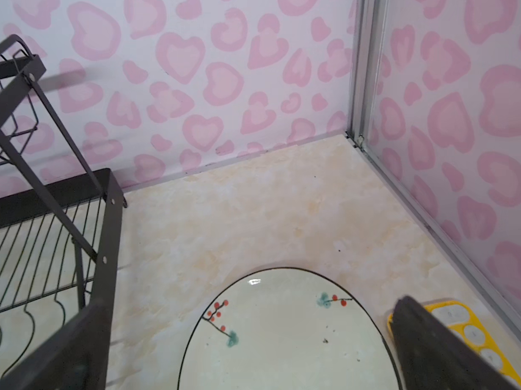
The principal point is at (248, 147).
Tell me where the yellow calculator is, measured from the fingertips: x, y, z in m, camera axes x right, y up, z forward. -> (0.206, -0.099, 0.189)
